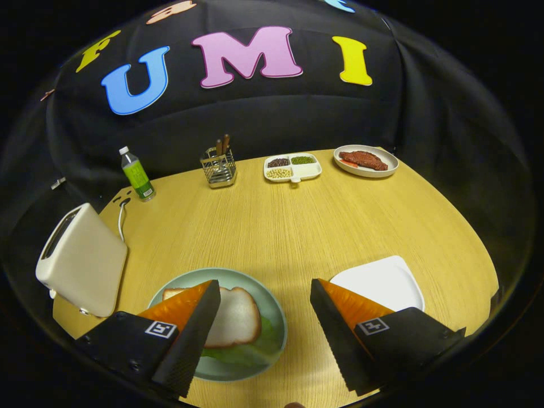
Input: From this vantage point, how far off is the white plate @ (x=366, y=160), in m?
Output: Approx. 0.458 m
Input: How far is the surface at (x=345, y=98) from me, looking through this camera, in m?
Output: Approx. 0.545 m
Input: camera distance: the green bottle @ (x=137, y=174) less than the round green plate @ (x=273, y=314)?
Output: No
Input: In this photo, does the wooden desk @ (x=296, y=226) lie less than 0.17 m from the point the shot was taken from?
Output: No
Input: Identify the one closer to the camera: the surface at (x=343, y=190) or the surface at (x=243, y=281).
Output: The surface at (x=243, y=281)
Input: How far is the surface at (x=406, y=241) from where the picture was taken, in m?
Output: Approx. 0.257 m
